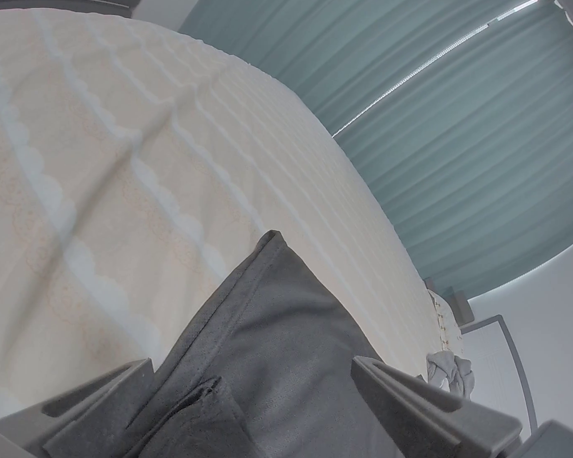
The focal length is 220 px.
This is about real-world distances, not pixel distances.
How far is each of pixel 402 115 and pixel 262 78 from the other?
978 mm

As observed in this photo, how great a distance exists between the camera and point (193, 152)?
0.649 feet

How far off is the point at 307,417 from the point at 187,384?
0.102 m

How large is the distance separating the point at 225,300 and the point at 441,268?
74.30 inches

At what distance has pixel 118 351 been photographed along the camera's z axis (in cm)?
7.6

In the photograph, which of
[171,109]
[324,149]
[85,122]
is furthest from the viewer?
[324,149]

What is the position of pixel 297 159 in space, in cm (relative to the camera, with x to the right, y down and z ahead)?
(2.4, -13.8, 42.6)

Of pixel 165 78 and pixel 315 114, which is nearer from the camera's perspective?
pixel 165 78

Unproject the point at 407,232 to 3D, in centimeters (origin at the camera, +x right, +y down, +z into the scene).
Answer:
(89.0, 0.7, 152.1)

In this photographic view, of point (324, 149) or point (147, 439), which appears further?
point (324, 149)

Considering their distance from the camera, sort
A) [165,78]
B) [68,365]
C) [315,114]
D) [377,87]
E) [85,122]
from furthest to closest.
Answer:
[315,114] → [377,87] → [165,78] → [85,122] → [68,365]

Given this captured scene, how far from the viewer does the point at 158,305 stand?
0.105 metres

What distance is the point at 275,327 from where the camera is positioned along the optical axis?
0.158 metres

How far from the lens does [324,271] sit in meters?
0.277

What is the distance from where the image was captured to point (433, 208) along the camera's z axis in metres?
1.381

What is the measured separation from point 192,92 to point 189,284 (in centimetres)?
27.4

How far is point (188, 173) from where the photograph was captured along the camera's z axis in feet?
0.586

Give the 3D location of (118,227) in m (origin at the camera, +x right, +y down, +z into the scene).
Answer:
(-0.102, -0.004, 0.108)

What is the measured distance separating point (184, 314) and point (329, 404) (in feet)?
0.491

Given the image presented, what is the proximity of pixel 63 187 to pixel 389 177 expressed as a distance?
5.220ft

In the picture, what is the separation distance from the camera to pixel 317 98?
1.356 m

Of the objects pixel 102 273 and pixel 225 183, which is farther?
pixel 225 183

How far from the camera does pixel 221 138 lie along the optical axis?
0.831 feet
